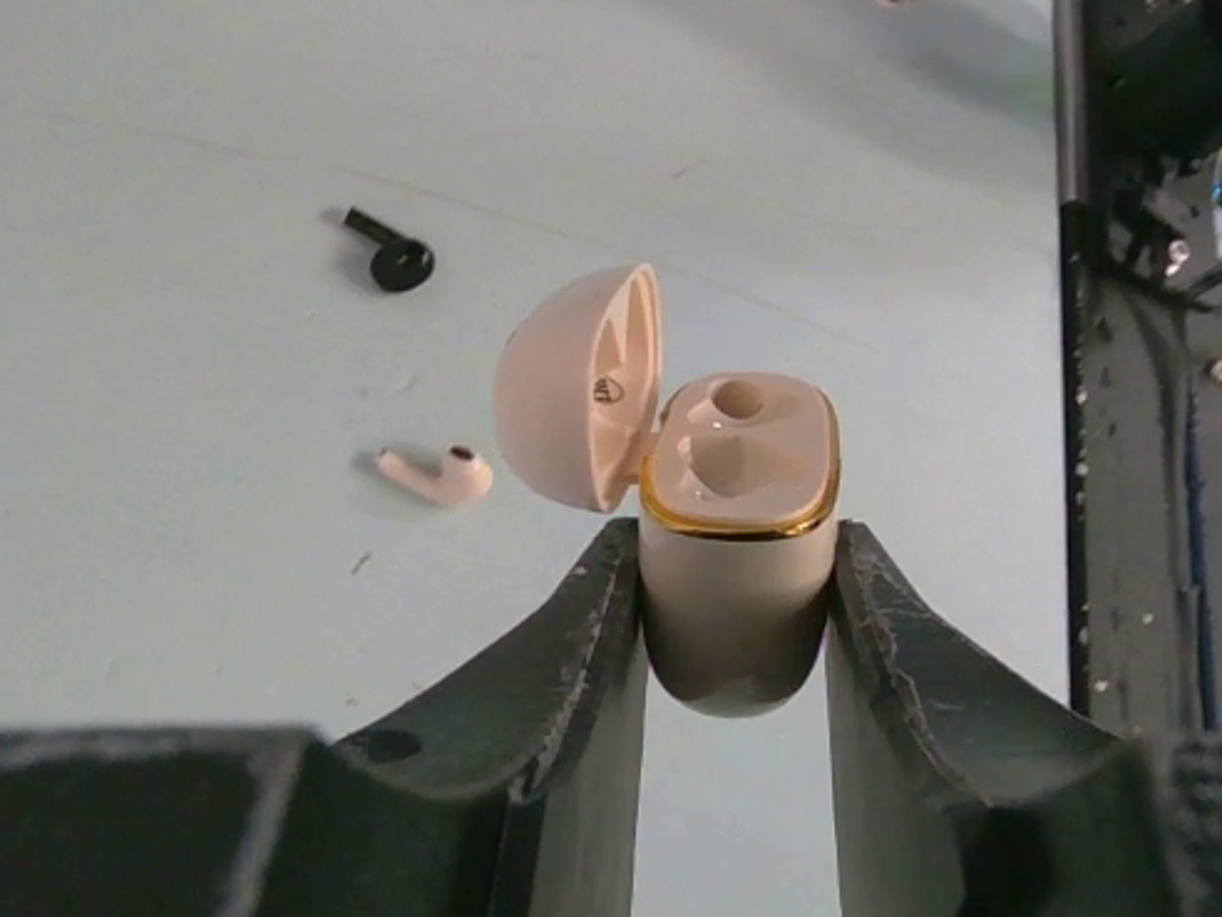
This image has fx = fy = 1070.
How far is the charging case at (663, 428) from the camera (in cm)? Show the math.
Actual size ≈ 5.0 cm
Endpoints: (563, 288), (818, 643)
Apparent size = √((818 - 563)² + (643 - 288)²) = 437 px
Depth = focal length · actual size / apparent size = 1070 · 5.0 / 437 = 12.2 cm
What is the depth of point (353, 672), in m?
0.27
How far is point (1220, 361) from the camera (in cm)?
47.7
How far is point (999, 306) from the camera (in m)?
0.43
